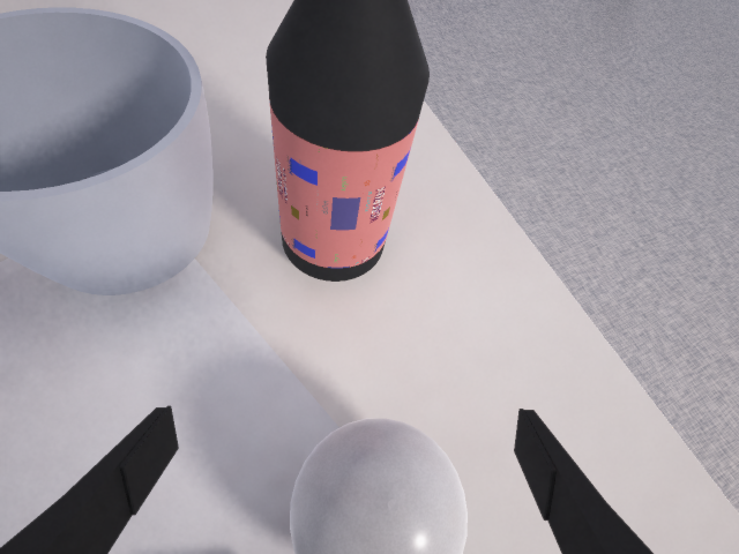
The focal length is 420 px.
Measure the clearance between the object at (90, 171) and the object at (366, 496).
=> 5 inches
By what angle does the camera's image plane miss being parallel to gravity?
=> 58 deg
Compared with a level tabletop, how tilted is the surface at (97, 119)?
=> 80 deg
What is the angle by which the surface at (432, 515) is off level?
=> 23 deg
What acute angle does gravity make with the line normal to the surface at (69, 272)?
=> 80 deg
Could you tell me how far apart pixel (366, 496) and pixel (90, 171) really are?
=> 10 inches
